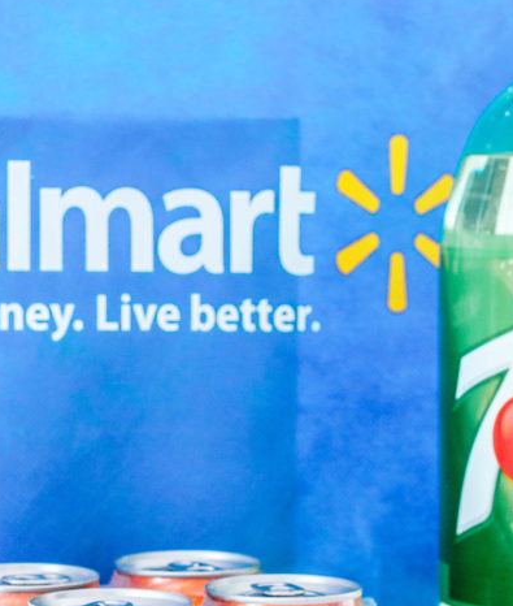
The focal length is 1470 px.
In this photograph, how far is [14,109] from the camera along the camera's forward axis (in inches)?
31.6

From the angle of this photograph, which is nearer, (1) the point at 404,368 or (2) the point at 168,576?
(2) the point at 168,576

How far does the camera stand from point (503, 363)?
74 centimetres

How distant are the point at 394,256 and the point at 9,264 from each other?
0.22 meters

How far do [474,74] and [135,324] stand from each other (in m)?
0.25

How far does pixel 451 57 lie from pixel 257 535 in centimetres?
30

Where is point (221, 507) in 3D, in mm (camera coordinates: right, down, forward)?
(-20, 116, 832)

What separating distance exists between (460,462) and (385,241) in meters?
0.15

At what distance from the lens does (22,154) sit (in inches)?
31.6

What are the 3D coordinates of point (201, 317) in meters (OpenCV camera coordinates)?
(-0.03, 0.01, 0.83)

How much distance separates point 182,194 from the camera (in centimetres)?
82

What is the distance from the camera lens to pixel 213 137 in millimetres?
827

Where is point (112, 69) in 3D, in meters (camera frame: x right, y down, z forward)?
(-0.08, -0.13, 0.81)

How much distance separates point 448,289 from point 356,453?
128 millimetres

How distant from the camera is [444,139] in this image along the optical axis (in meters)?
0.87

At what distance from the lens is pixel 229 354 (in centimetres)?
83

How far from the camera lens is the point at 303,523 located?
33.2 inches

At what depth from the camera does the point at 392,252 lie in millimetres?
857

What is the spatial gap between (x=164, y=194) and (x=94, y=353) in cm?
10
